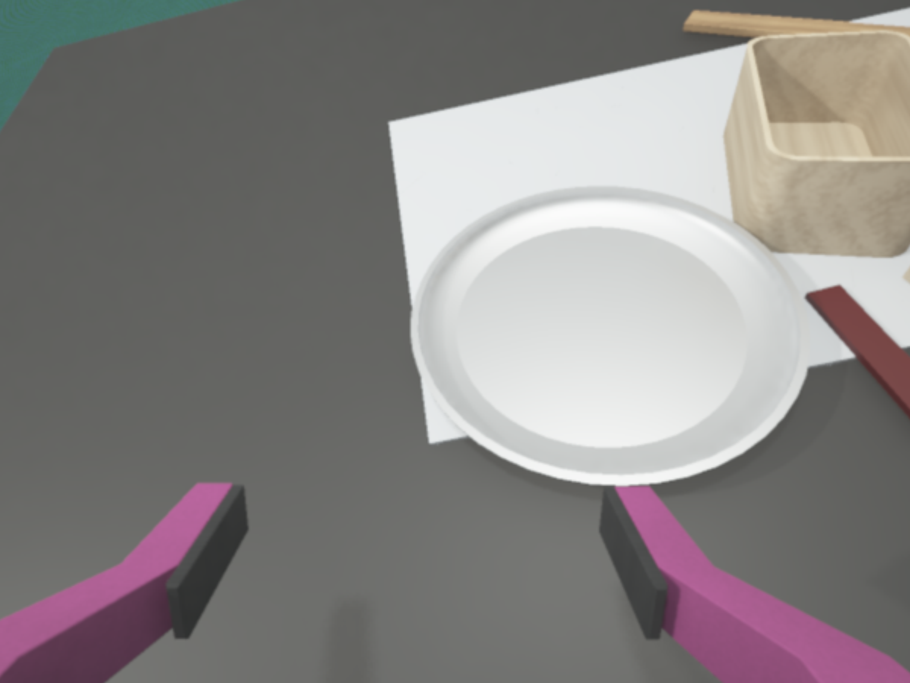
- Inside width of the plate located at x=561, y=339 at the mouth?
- 146 millimetres
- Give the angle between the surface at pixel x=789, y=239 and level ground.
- 90°
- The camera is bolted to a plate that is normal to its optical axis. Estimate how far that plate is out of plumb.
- 52°
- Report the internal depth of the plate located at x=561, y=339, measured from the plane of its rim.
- 10 millimetres
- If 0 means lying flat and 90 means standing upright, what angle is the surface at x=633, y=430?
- 0°
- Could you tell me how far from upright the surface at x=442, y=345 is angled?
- 69°
